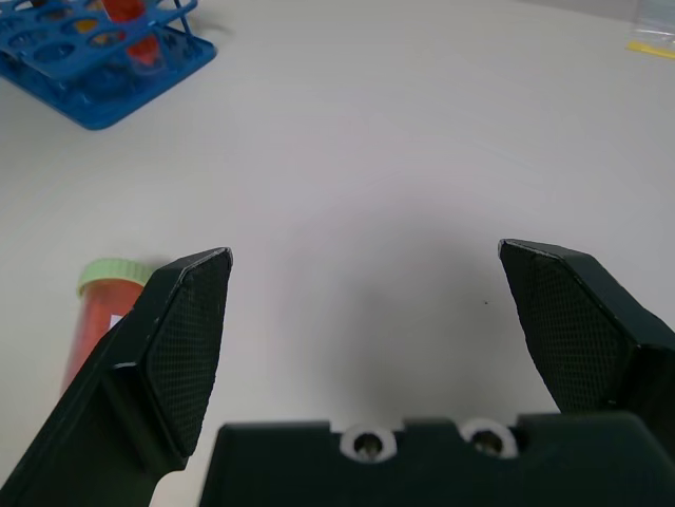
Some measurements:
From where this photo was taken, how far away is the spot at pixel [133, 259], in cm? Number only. 23.1
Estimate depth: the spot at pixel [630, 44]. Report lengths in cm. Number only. 32.1
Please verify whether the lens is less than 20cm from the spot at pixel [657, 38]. nope
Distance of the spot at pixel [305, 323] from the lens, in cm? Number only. 19.7
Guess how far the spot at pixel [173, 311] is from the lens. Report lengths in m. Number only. 0.069
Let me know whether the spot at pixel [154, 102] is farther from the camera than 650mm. nope
